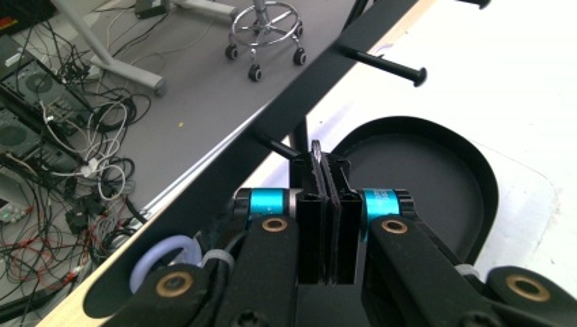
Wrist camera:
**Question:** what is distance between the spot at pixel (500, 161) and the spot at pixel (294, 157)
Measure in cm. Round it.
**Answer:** Roughly 29 centimetres.

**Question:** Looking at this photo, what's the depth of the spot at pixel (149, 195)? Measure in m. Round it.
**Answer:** Looks like 1.12 metres.

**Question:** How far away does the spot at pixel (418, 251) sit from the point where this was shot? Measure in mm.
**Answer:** Somewhere near 62 millimetres.

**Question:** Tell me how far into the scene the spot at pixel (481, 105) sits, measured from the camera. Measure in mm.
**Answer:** That's 340 millimetres.

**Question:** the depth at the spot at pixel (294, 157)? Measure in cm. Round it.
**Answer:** It's 11 centimetres away.

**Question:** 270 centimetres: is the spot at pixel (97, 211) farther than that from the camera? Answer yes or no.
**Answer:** No

